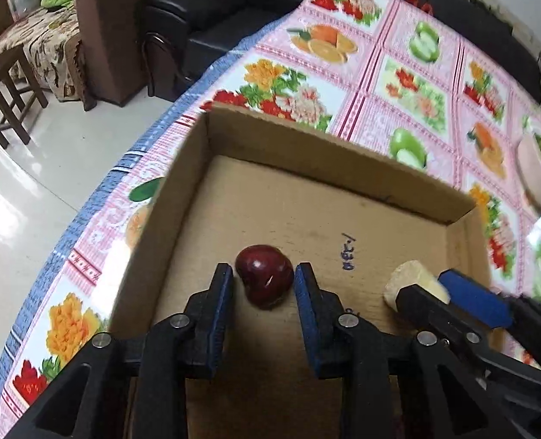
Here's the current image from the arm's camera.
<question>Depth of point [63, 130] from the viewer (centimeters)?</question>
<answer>That's 102.6 cm.</answer>
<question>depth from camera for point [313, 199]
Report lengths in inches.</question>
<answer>Somewhere near 6.5 in.</answer>
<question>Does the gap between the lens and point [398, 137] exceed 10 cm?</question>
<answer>Yes.</answer>
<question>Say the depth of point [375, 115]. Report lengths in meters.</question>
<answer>Depth: 0.214 m.</answer>
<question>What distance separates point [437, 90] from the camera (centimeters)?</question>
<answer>Maybe 25.7 cm.</answer>
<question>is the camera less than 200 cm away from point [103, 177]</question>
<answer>Yes.</answer>
